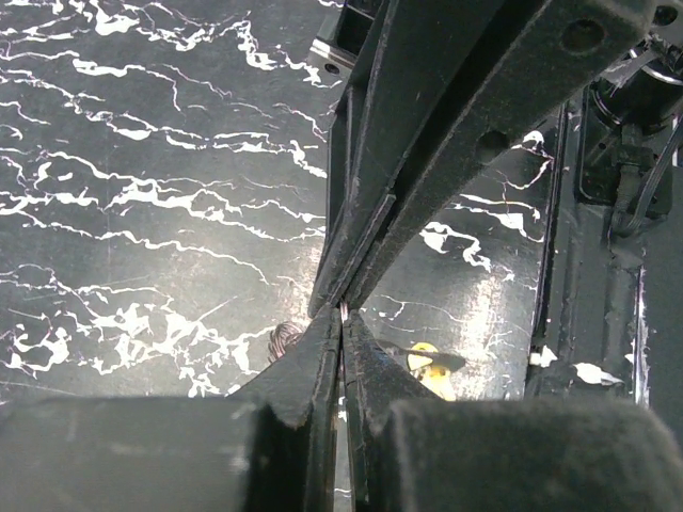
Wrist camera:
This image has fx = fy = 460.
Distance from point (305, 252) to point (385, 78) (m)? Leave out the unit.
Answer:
0.239
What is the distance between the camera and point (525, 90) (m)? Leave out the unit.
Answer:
0.082
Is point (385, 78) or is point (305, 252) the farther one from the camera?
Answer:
point (305, 252)
